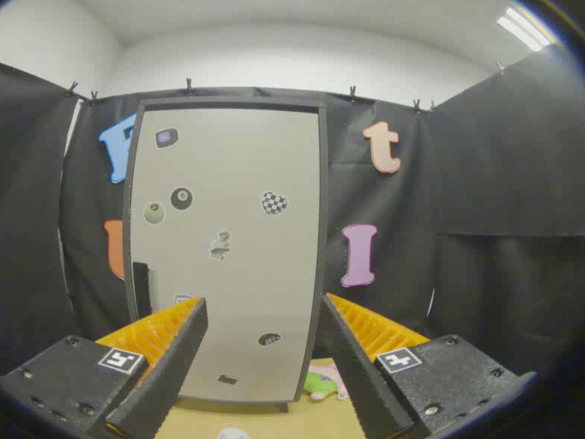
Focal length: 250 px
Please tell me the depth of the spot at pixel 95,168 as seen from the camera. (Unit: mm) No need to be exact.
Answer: 940 millimeters
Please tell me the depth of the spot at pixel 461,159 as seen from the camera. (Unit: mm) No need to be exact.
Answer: 932 millimeters
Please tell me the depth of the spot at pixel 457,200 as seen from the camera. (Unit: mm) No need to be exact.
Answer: 975 millimeters
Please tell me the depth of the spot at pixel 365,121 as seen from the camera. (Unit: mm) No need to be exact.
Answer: 1193 millimeters
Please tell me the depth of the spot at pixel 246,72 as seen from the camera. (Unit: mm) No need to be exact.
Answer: 1191 millimeters
